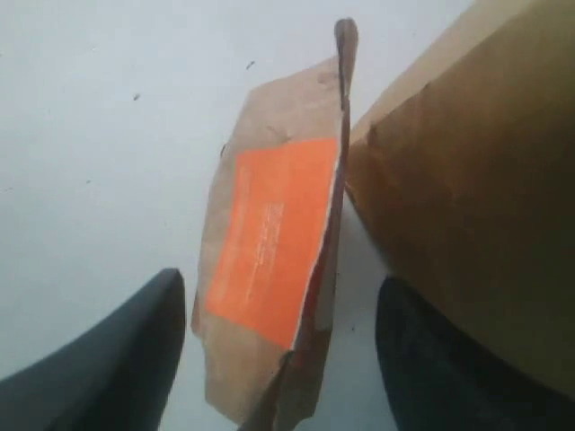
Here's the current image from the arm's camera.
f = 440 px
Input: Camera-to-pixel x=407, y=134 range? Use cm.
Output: 18.7 cm.
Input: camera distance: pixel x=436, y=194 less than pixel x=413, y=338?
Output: No.
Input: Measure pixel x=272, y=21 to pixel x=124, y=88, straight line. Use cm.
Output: 11.1 cm.
